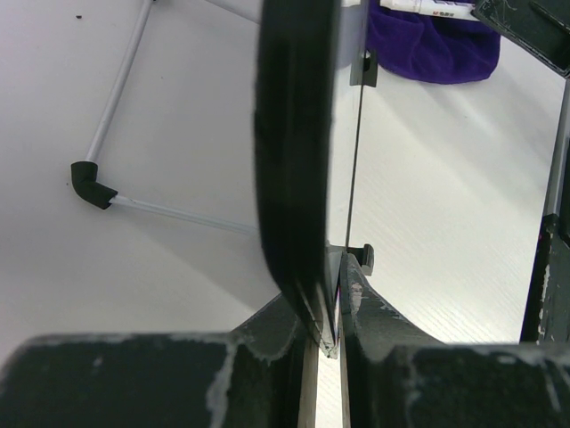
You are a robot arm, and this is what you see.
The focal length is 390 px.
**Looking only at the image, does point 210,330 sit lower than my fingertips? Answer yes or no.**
yes

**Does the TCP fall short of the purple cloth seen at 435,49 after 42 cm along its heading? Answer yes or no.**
no

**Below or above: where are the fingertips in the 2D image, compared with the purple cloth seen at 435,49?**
below

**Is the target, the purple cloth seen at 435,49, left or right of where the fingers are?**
right

